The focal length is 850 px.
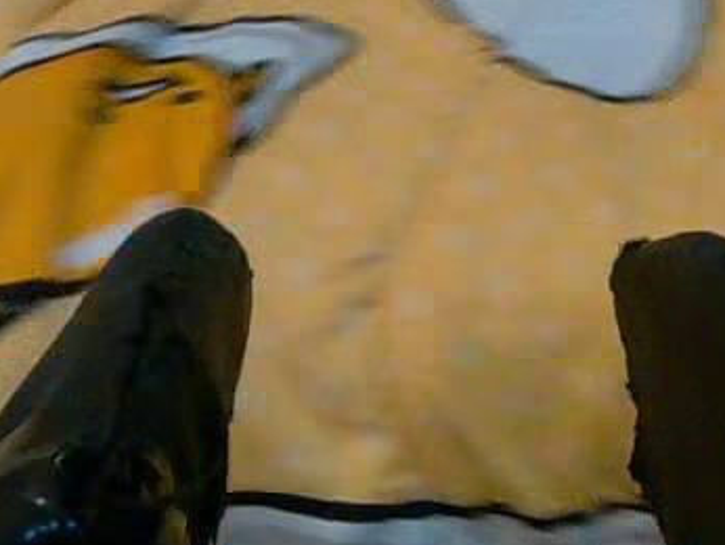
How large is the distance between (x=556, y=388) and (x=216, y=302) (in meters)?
0.227

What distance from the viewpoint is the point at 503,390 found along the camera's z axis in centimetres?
29.5

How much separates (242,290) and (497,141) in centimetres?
25.6

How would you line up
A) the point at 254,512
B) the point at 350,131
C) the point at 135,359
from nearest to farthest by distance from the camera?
the point at 135,359, the point at 254,512, the point at 350,131

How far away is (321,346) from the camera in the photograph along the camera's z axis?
28.9 centimetres

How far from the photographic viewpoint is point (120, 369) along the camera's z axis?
2.73 inches

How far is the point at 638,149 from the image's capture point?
1.100 feet

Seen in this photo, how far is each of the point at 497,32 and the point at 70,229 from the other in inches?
8.31

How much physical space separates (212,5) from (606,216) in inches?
8.32

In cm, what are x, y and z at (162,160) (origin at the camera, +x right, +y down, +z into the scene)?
(-7.6, -4.3, 32.3)

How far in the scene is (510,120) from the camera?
34.7cm

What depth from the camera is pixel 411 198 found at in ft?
1.051

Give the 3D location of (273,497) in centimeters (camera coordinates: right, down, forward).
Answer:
(-2.9, 7.2, 28.3)

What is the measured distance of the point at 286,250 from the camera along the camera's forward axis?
0.300 metres

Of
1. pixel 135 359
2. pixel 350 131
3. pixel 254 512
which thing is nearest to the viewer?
pixel 135 359

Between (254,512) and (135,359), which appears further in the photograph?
(254,512)

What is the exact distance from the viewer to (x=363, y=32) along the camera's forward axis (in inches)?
15.24

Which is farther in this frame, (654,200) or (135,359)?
(654,200)

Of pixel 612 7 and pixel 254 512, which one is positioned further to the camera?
pixel 612 7

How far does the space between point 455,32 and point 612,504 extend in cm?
21.3

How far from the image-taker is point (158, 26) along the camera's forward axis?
0.380m

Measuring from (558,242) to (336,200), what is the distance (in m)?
0.083

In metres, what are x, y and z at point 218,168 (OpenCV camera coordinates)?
(-0.055, -0.040, 0.323)
